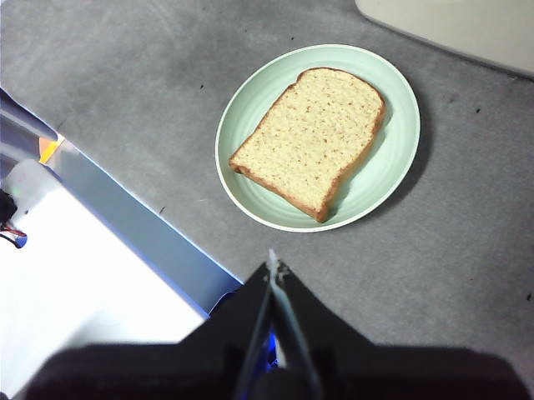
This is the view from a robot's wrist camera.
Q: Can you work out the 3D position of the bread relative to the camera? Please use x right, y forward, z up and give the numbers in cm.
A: (3.9, 35.7, 5.9)
